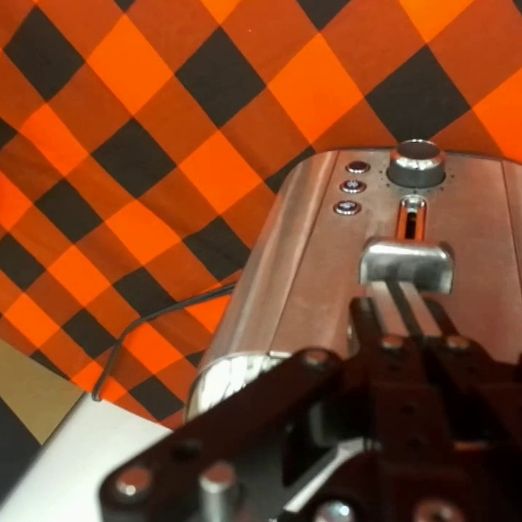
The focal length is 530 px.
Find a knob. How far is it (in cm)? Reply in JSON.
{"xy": [415, 167], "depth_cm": 24.1}
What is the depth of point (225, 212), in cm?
34.4
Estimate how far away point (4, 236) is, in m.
0.406
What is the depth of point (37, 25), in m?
0.311
